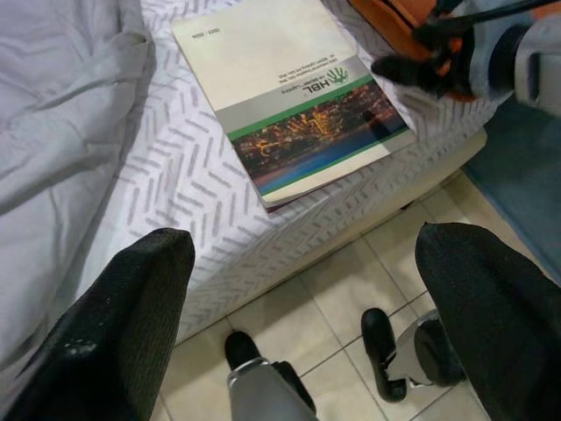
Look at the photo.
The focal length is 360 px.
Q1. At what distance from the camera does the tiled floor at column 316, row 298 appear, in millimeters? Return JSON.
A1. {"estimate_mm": 778}

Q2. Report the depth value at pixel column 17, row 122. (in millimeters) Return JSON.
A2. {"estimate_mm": 312}

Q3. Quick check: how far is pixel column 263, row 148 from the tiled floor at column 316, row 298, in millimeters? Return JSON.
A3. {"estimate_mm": 480}

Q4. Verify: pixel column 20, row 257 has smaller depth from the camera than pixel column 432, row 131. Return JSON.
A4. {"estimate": true}

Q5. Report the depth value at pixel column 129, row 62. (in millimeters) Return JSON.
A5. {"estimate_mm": 360}

